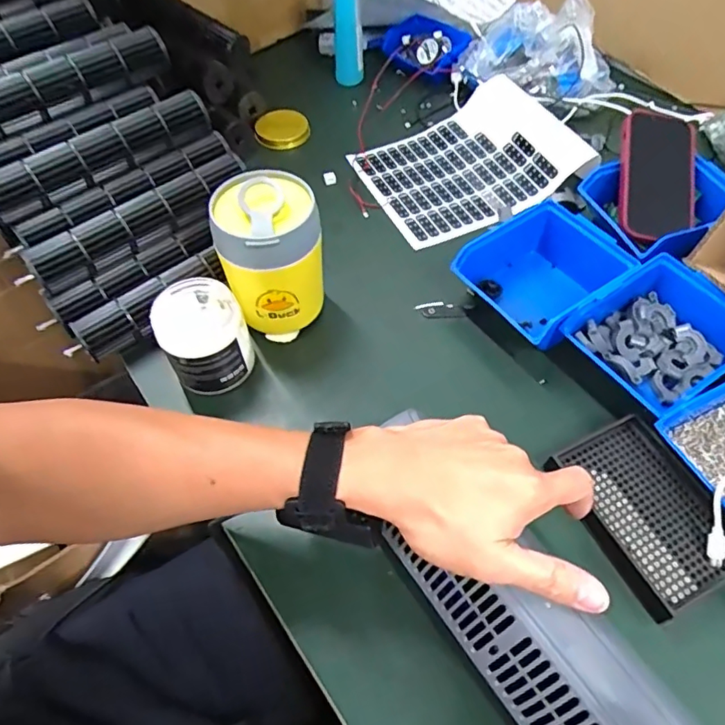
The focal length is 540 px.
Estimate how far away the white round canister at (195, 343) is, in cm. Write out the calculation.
Edge pixels: (177, 282), (231, 391)
True size ≈ 10.8 cm
Size in the image = sqrt((231 - 177)^2 + (391 - 282)^2) = 122 px
Depth = focal length * true size / size in the image = 540 * 10.8 / 122 = 47.8 cm
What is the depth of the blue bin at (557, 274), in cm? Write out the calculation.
Edge pixels: (495, 311), (587, 221)
True size ≈ 12.5 cm
Size in the image = sqrt((587 - 495)^2 + (311 - 221)^2) = 129 px
Depth = focal length * true size / size in the image = 540 * 12.5 / 129 = 52.3 cm
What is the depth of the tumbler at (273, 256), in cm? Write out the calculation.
Edge pixels: (255, 169), (290, 342)
True size ≈ 16.3 cm
Size in the image = sqrt((290 - 255)^2 + (342 - 169)^2) = 177 px
Depth = focal length * true size / size in the image = 540 * 16.3 / 177 = 49.7 cm
